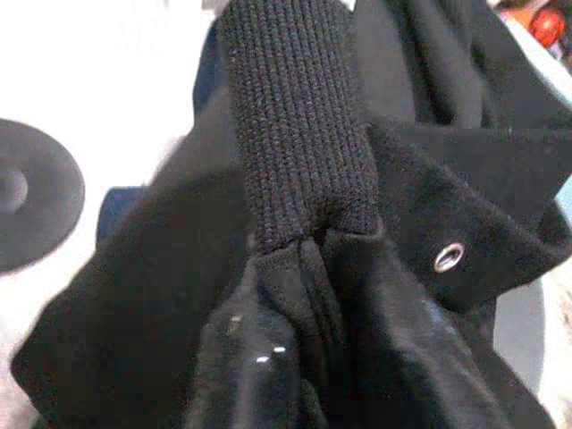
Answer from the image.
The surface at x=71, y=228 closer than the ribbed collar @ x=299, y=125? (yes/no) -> no
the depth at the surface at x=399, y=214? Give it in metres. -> 0.097 metres
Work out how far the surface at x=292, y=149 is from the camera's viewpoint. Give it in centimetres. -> 6.9 centimetres
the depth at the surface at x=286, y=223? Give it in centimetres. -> 6.8 centimetres
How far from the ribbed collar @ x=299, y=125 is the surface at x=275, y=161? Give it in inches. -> 0.3 inches
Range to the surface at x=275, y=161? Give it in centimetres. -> 6.9 centimetres
